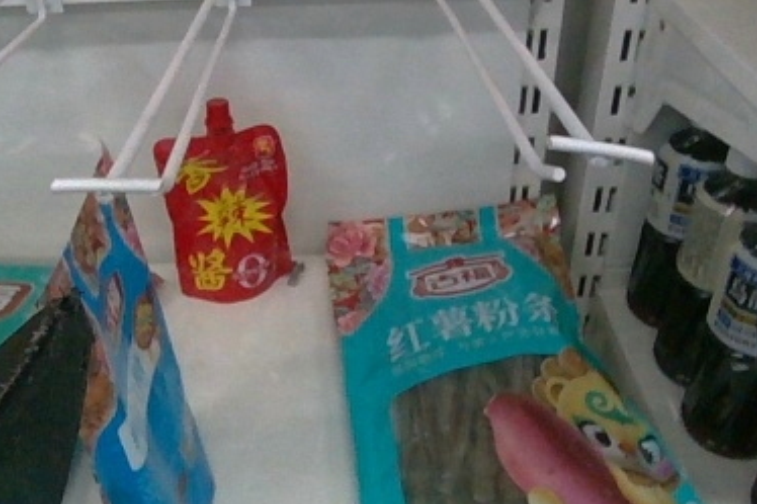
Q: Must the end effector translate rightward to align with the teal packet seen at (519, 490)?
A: yes
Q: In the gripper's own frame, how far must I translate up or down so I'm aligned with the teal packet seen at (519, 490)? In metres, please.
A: down 0.330 metres
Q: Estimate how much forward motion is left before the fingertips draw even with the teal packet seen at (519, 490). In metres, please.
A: approx. 0.220 metres
